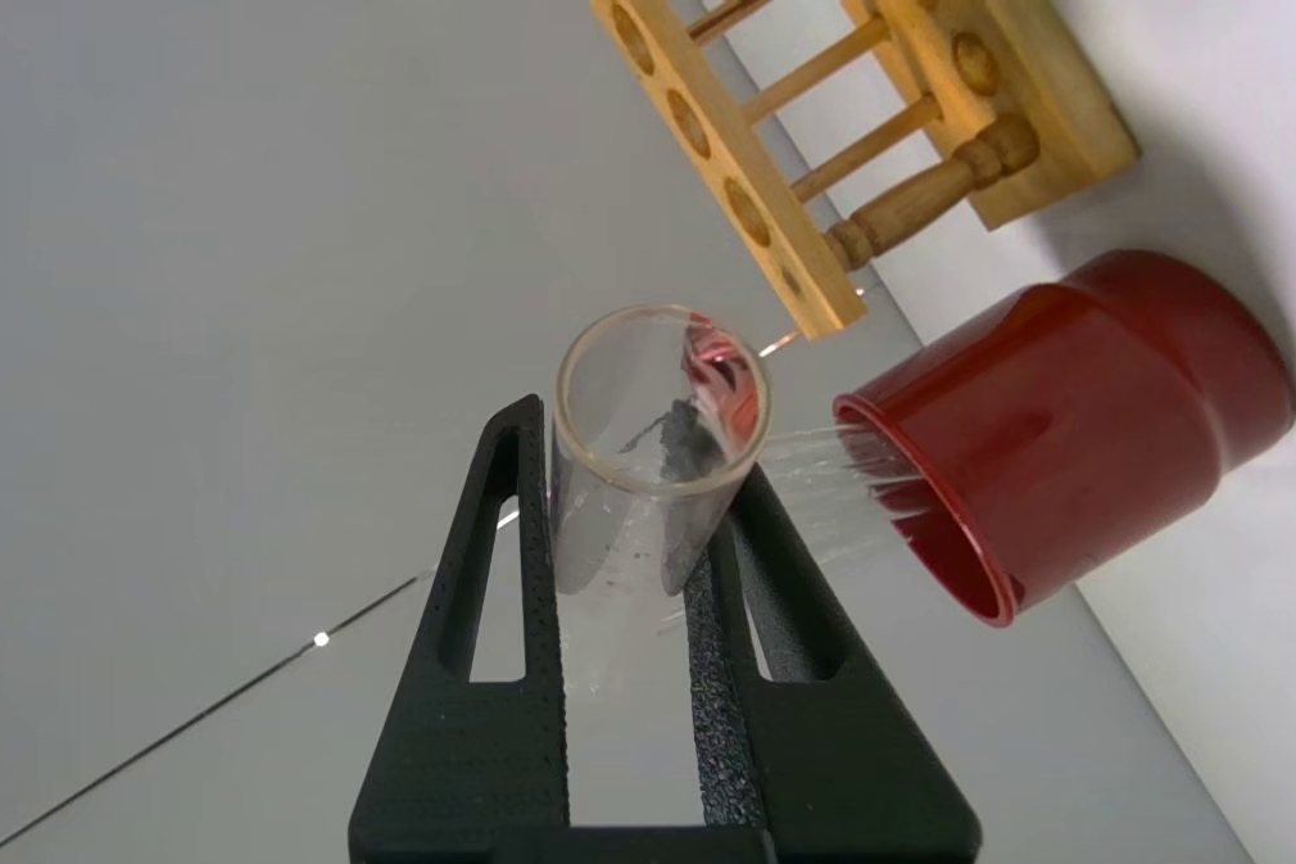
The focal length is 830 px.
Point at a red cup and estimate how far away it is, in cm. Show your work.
Pixel: (1063, 424)
Endpoints: (1000, 302), (1145, 538)
Size in pixels = √((1145 − 1000)² + (538 − 302)²) = 277 px
True size ≈ 7.5 cm
Distance from the camera = focal length × true size ÷ size in pixels = 830 × 7.5 ÷ 277 = 22.5 cm
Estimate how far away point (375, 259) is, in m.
0.451
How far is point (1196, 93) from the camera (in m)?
0.186
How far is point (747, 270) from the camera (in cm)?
44.1
